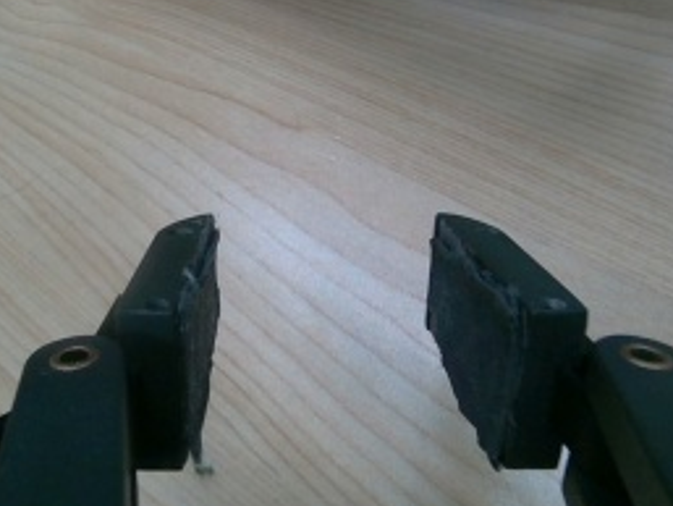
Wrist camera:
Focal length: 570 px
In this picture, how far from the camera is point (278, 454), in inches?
Around 5.5 inches
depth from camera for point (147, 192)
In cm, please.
Around 18.4 centimeters
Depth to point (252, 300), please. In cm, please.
Around 15.9 centimeters
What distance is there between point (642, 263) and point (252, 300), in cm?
Around 9.9 centimeters
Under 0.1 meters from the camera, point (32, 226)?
No
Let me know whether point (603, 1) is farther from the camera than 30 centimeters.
No
